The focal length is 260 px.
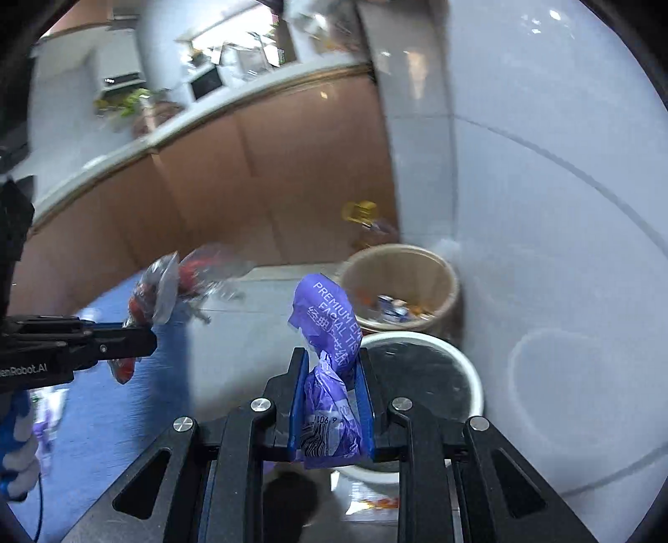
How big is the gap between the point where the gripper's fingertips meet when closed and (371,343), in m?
0.294

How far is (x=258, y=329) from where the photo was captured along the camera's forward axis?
918 mm

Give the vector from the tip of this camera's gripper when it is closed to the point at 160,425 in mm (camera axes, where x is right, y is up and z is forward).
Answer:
(-184, -108, 77)

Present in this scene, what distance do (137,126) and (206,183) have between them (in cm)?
75.5

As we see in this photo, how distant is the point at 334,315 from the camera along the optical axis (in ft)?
0.348

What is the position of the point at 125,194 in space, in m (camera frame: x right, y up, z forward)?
(-0.762, 0.363, 0.684)

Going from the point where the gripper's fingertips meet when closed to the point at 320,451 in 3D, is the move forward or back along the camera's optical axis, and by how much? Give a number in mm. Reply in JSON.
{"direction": "back", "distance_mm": 43}

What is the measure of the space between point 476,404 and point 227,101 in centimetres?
96.1

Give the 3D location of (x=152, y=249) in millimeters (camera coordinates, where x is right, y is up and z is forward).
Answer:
(-709, 168, 843)

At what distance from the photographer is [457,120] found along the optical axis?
1.210 ft

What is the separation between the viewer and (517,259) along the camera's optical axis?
0.231 metres

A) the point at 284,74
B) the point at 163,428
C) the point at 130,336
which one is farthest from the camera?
the point at 284,74

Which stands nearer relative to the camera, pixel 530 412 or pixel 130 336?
pixel 130 336

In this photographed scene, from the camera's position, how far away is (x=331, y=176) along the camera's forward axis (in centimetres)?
73.9

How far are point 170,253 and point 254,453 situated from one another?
1118 millimetres

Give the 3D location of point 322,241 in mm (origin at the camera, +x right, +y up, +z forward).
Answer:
(-25, 179, 916)

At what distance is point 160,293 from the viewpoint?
11.4 cm

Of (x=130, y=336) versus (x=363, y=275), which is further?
(x=363, y=275)

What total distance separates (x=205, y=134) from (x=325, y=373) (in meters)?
0.938

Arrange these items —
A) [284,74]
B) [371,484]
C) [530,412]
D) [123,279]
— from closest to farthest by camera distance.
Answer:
[530,412] → [371,484] → [284,74] → [123,279]

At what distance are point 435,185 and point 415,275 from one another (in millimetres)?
238

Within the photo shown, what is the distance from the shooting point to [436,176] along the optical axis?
0.507 meters

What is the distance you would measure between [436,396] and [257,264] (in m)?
0.883

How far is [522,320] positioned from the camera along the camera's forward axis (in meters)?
0.221

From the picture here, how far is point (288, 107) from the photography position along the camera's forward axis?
1.995ft

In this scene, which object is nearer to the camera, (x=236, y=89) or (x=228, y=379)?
(x=236, y=89)

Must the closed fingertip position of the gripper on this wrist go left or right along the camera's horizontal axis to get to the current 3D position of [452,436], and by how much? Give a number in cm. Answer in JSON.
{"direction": "right", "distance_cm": 3.5}
